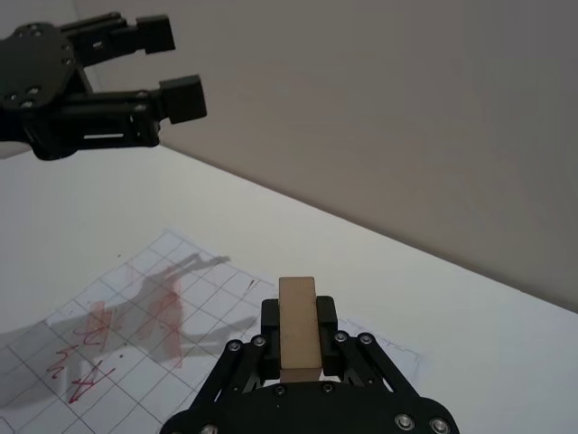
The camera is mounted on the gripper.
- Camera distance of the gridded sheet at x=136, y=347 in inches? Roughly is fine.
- Somewhere near 11 in.
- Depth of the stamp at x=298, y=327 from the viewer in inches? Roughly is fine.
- It's 6 in away.
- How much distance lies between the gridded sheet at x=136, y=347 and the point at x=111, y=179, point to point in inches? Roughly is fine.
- Around 10 in, point to point.
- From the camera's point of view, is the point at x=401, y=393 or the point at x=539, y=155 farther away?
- Probably the point at x=539, y=155.
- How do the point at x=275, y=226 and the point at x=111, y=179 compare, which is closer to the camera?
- The point at x=275, y=226 is the nearer one.
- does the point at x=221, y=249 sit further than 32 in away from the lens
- No
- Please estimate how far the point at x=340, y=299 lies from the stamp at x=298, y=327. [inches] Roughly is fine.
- Approximately 7 in.
